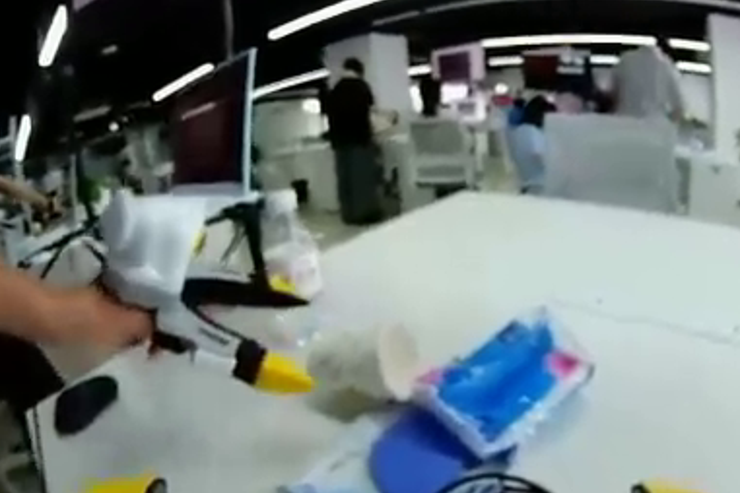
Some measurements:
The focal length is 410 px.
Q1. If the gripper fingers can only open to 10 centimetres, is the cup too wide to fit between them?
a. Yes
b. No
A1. b

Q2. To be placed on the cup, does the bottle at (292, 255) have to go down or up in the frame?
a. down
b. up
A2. a

